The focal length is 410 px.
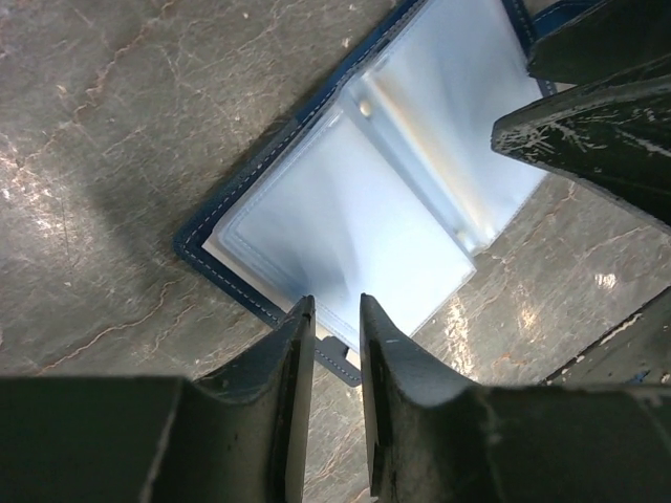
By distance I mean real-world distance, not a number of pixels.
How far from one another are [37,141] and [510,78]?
0.538 ft

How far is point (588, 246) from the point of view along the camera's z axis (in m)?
0.236

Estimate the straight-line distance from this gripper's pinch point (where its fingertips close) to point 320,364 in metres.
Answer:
0.038

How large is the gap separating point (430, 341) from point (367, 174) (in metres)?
0.096

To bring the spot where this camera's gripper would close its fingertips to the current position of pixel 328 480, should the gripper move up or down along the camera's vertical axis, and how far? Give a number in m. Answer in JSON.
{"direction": "down", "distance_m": 0.091}

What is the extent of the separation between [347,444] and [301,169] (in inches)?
5.36

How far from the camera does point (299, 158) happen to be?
0.133 meters

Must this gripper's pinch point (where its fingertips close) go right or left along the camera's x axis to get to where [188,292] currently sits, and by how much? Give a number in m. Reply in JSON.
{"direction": "left", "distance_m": 0.050}

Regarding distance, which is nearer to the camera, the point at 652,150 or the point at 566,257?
the point at 652,150

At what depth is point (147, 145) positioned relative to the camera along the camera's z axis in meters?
0.121

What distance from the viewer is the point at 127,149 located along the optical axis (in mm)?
119

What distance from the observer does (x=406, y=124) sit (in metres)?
0.148

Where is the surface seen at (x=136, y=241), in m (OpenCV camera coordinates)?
(-0.064, -0.003, 0.127)

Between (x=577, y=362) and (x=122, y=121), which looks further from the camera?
(x=577, y=362)

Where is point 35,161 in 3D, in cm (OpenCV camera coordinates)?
(-8.3, -2.5, 11.0)

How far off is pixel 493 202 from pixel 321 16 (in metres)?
0.102

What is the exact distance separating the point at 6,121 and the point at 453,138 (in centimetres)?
14.1

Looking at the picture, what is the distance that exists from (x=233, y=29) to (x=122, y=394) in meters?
0.119

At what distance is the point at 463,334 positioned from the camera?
210mm

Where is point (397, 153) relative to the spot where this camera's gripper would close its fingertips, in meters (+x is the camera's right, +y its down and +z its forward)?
(0.023, -0.056, 0.001)

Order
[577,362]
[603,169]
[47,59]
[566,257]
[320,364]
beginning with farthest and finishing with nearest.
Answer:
[577,362], [566,257], [320,364], [603,169], [47,59]

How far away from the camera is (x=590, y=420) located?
0.102 feet

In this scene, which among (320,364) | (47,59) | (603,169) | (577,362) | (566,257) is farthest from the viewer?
(577,362)

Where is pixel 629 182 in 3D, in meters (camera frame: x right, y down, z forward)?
(0.090, -0.022, 0.127)

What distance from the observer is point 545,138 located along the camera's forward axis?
0.130 metres

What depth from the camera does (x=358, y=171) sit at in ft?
0.468
